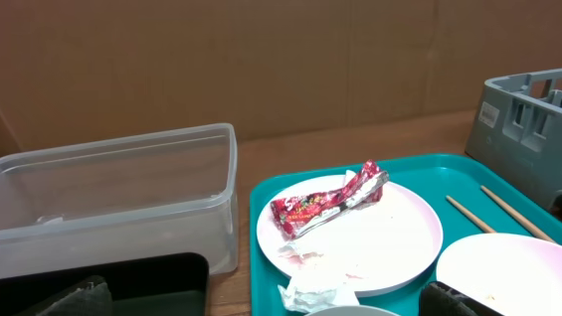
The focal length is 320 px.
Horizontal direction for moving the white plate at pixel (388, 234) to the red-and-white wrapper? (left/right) left
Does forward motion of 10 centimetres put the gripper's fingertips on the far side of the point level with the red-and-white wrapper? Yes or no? No
